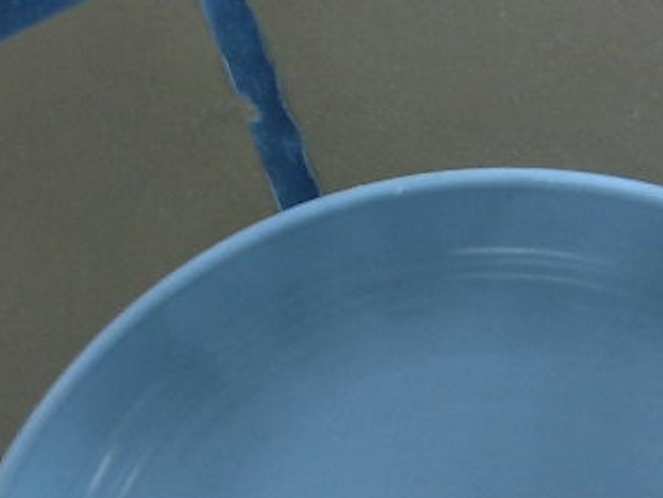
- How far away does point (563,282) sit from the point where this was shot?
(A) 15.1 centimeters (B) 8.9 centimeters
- (A)
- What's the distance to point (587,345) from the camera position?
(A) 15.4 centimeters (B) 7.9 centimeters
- (A)
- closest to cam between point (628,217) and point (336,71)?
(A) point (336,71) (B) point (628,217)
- (B)
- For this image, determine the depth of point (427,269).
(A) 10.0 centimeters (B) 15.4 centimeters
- (B)
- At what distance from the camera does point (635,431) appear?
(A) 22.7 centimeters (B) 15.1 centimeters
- (B)
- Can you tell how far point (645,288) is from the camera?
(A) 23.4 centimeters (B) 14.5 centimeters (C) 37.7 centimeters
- (B)
